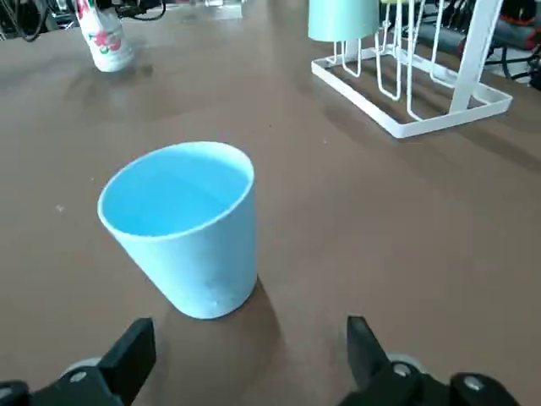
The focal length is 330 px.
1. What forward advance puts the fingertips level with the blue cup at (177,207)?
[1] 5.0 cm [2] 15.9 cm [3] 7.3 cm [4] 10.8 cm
1
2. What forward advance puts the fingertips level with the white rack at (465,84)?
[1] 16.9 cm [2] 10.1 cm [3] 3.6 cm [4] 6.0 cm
1
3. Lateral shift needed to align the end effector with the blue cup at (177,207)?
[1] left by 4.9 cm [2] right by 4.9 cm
1
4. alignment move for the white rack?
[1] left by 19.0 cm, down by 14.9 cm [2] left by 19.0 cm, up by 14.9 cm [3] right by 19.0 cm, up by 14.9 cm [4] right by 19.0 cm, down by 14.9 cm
3
